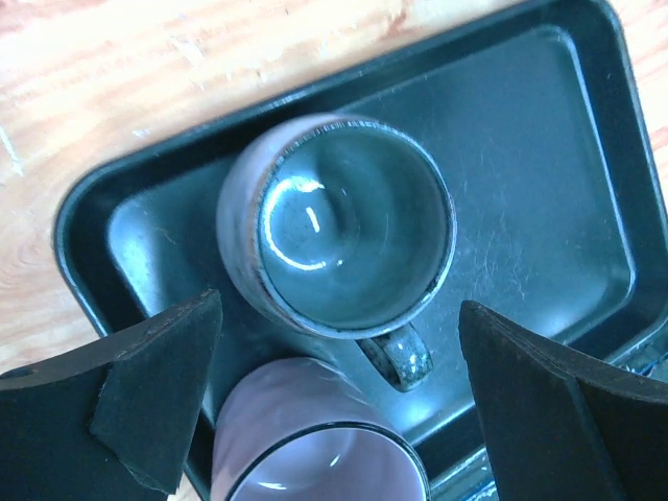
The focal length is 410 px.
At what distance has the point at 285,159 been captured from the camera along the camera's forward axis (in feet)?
0.440

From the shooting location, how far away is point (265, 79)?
0.700 feet

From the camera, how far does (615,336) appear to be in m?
0.291

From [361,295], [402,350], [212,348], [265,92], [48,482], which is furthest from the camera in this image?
[265,92]

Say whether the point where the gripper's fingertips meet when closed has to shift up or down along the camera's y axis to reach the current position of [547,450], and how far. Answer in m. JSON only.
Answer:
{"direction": "down", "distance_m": 0.022}

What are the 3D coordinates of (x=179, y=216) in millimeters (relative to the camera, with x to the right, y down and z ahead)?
(-81, -19, 205)

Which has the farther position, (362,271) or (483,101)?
(483,101)

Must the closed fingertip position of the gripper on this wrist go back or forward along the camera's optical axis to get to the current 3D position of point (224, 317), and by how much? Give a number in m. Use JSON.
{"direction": "forward", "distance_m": 0.069}

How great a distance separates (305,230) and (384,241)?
0.047m

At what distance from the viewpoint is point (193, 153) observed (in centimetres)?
19.3

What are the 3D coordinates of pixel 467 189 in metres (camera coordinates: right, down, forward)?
(0.080, -0.041, 0.257)

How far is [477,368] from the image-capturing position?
128mm

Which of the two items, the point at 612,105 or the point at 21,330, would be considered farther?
the point at 612,105

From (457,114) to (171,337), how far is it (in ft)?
0.698

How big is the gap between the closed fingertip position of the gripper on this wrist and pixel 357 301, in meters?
0.040

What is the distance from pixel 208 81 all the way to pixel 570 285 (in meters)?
0.271

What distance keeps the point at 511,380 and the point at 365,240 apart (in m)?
0.122

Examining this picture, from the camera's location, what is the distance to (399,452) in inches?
6.56

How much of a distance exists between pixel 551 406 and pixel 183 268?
0.178m

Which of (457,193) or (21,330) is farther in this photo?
(457,193)

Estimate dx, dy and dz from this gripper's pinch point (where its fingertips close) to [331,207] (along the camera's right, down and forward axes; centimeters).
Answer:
(-0.4, -4.4, 7.4)

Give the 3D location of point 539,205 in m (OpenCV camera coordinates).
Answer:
(0.135, -0.033, 0.275)

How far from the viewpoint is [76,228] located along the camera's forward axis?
17.7 cm

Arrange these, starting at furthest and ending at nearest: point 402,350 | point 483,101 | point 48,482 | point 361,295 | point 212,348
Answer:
1. point 483,101
2. point 361,295
3. point 402,350
4. point 212,348
5. point 48,482

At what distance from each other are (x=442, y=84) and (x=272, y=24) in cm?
10.3

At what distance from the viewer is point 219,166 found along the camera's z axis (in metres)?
0.208

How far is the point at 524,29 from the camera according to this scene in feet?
0.837
